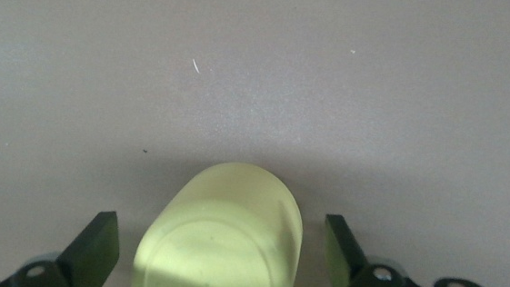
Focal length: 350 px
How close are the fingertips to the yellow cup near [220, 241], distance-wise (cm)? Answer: 4.7 centimetres.
